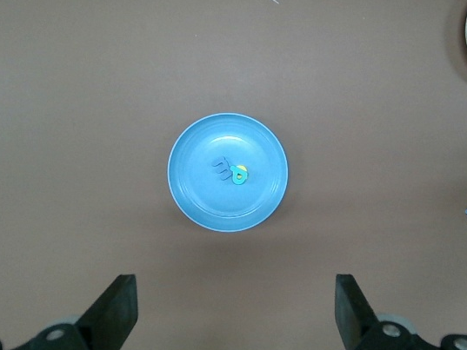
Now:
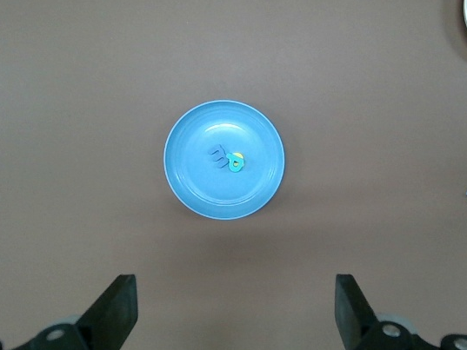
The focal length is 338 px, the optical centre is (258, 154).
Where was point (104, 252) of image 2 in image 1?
[103, 261]
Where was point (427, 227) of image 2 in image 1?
[426, 244]
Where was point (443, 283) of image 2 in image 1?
[442, 301]
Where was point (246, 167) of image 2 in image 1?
[249, 180]
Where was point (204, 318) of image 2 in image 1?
[202, 331]
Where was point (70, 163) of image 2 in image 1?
[73, 171]
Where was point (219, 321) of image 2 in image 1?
[217, 334]
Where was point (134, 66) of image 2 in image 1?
[141, 76]
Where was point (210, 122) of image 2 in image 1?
[215, 135]
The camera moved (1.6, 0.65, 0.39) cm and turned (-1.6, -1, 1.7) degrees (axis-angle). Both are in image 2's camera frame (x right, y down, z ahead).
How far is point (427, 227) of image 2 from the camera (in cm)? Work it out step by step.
Match in image 1: (426, 244)
Lens distortion: small
With the camera's turn undone = (426, 244) rotated by (1.6, 1, -1.7) degrees = (435, 230)
Parallax in x = 435 - 427 = 8 px, too small to triangulate
Depth by eye ≈ 59.6 cm
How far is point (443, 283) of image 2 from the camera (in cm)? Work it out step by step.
Match in image 1: (442, 301)
Lens distortion: small
With the camera's turn undone = (442, 301) rotated by (1.6, 1, -1.7) degrees = (452, 286)
Parallax in x = 452 - 443 = 9 px, too small to triangulate
Depth by eye ≈ 60.6 cm
